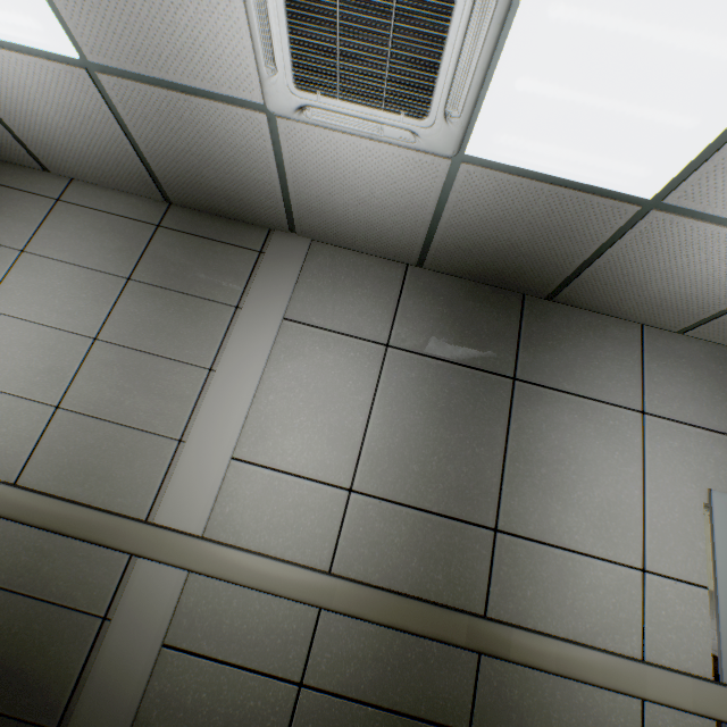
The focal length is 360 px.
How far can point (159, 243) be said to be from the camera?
8.96 feet

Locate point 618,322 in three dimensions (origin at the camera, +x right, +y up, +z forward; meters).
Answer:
(1.93, 0.31, 2.76)

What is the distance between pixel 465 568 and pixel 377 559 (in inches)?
20.5

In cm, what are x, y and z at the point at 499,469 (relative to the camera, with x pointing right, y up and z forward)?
(88, -68, 234)

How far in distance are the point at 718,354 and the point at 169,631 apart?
160 inches

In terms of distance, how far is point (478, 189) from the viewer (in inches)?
78.9

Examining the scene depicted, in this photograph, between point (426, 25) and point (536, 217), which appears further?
point (536, 217)

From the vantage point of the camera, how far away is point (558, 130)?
1.62 metres

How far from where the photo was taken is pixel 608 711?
6.44 ft

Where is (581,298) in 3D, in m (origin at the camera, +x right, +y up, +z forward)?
(1.58, 0.47, 2.64)

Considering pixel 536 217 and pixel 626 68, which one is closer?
pixel 626 68

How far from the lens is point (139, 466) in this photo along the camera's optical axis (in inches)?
87.3

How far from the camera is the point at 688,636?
2102 mm

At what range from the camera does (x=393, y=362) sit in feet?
8.33

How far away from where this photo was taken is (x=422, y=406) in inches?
96.5

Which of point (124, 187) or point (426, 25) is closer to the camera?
point (426, 25)

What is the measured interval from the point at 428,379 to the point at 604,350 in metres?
1.35

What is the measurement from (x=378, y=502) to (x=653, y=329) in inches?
95.8

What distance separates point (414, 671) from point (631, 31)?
2.98m

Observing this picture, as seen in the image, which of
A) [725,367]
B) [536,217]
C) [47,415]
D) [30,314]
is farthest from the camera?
[725,367]

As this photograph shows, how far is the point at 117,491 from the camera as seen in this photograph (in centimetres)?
216

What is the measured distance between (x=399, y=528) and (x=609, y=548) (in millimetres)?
1300

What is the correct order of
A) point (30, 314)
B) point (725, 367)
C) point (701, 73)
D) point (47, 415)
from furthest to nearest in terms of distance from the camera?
point (725, 367) → point (30, 314) → point (47, 415) → point (701, 73)
